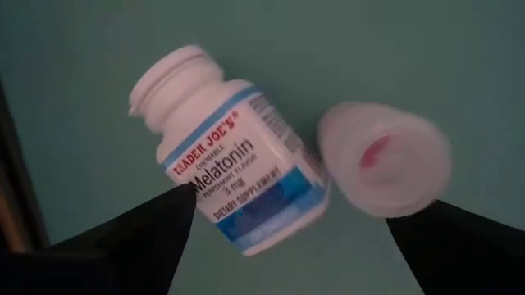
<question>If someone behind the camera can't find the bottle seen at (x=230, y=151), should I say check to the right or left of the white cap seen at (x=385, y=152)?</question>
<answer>Left.</answer>
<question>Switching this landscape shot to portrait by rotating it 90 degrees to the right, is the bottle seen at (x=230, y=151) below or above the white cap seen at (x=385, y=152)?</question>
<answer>Above.</answer>
